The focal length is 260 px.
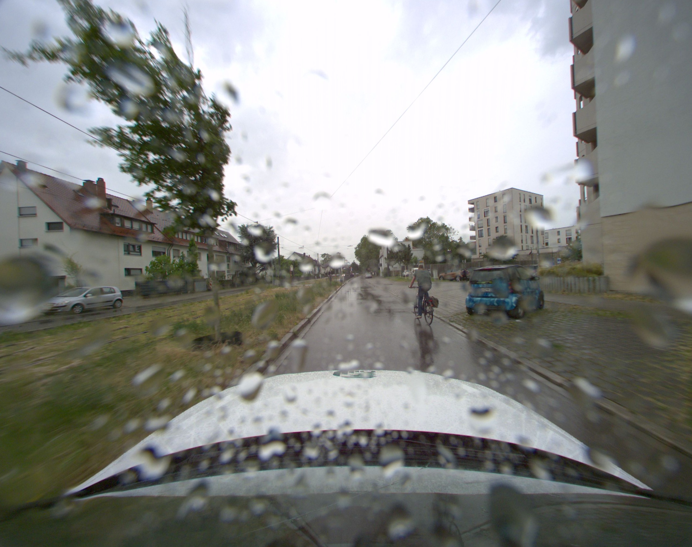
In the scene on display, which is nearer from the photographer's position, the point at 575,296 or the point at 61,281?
the point at 575,296

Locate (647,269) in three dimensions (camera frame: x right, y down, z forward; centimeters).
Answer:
(1129, -10, 987)

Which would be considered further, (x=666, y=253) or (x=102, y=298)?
(x=102, y=298)

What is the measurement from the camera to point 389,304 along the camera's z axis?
11.9m

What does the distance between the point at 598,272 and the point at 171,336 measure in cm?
1699

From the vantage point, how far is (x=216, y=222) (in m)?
5.15

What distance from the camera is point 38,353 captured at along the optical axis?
20.4 feet

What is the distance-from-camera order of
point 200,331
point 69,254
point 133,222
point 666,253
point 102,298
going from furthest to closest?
point 133,222 → point 69,254 → point 102,298 → point 666,253 → point 200,331

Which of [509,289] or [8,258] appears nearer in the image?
[509,289]

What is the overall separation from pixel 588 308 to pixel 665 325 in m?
2.42

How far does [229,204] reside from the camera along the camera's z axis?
5353 millimetres

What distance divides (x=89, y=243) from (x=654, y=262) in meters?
38.6

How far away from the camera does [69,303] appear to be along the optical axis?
14.1 m

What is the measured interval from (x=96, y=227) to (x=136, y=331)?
24268 mm

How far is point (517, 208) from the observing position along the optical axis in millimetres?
69511

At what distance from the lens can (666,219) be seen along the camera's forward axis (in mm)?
9405

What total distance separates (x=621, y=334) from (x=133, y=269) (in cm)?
3781

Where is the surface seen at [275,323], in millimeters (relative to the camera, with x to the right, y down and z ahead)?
(-2080, 1382, 7120)

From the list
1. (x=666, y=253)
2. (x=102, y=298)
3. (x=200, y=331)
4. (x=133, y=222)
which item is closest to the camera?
(x=200, y=331)

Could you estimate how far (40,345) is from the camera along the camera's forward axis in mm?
7241

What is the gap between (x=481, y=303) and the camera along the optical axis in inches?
313

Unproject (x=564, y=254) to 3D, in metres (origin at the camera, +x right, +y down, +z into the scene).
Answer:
(40.85, -3.38, 49.52)

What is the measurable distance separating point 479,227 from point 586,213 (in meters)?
69.4
